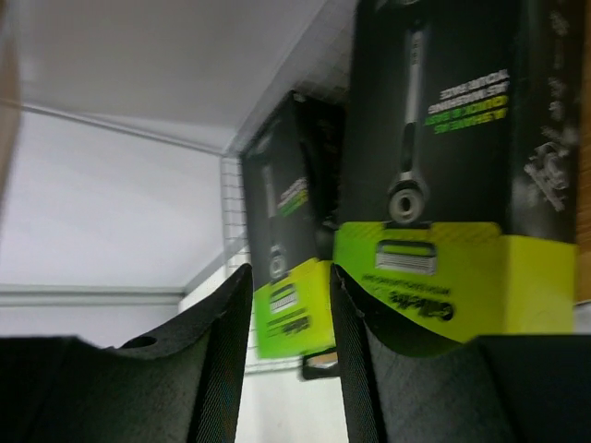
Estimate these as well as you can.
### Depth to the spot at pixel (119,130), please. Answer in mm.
Approx. 293 millimeters

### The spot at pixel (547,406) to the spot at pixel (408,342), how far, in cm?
Approx. 4.3 centimeters

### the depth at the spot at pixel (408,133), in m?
Approx. 0.167 meters

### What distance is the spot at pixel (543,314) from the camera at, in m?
Approx. 0.133 meters

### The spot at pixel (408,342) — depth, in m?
Approx. 0.072 meters

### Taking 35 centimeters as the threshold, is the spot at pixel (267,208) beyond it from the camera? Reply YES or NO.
NO

